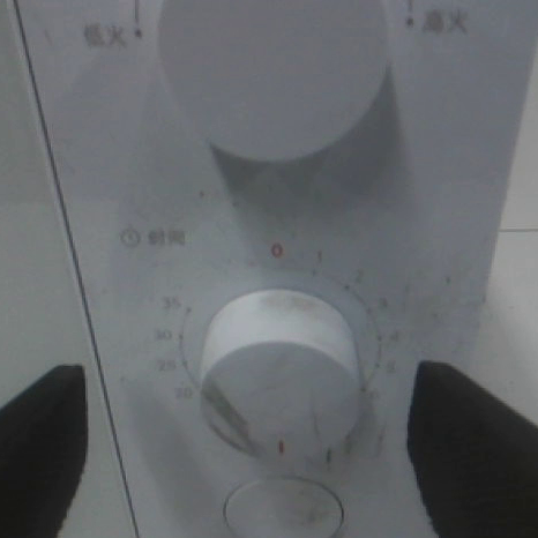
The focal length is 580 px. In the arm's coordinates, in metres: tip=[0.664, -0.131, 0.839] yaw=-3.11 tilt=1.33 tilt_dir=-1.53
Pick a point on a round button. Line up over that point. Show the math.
Round button: at (282, 513)
Where the gripper would land: (249, 447)
Gap right in the picture ~ 0.011 m
Gap up in the picture ~ 0.016 m (measured parallel to the ground, though from here the point appears below the landing spot)
Picture right, in the arm's axes = (cos(yaw), sin(yaw)) = (cos(-3.11), sin(-3.11)) = (-1.000, -0.032)
Picture up, in the arm's axes = (-sin(yaw), cos(yaw)) = (0.032, -1.000)
Move = gap right * picture right + gap up * picture up = 0.011 * (-1.000, -0.032) + 0.016 * (0.032, -1.000) = (-0.010, -0.016) m
Goal = tip + move = (0.664, -0.131) + (-0.010, -0.016) = (0.654, -0.147) m
Distance to move = sqrt((-0.010)**2 + (-0.016)**2) = 0.019 m
Lined up already (within 0.02 m)? 0.019 < 0.02, so yes
